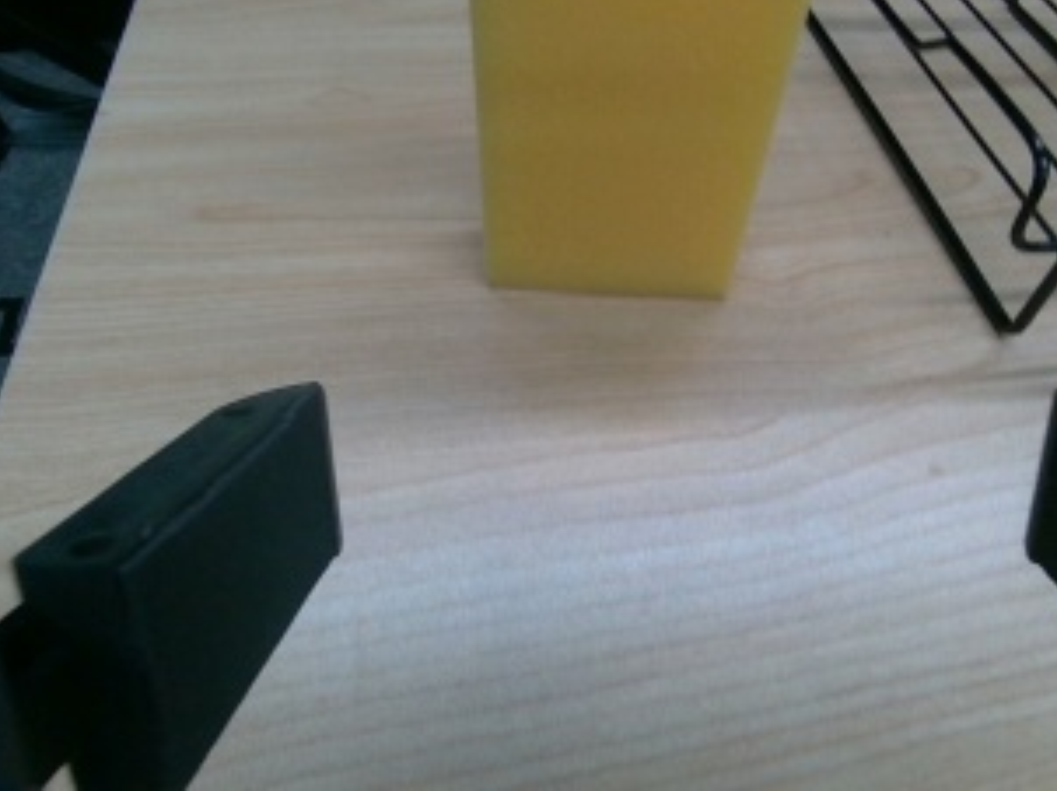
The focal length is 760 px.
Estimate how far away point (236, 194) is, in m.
0.231
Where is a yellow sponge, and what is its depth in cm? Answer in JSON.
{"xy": [631, 40], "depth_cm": 15.8}
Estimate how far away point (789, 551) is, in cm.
17.6
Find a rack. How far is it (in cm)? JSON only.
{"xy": [1027, 40], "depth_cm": 33.5}
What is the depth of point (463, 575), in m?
0.166
